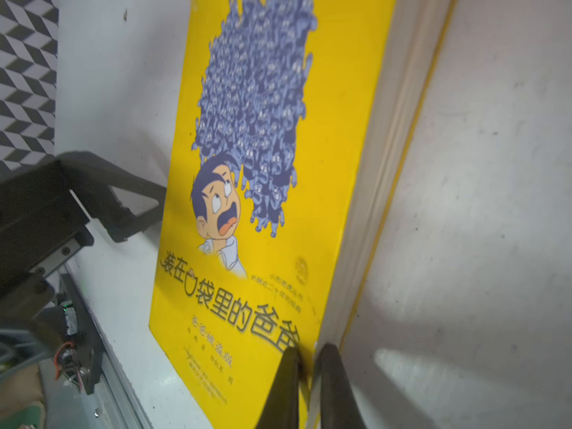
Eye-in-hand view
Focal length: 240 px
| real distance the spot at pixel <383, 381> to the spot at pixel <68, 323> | 39.9 centimetres |
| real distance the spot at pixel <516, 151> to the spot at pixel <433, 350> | 6.0 centimetres |
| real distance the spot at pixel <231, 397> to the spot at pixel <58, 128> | 54.7 centimetres |
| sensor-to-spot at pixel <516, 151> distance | 6.5 centimetres |
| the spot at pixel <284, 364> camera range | 7.7 centimetres |
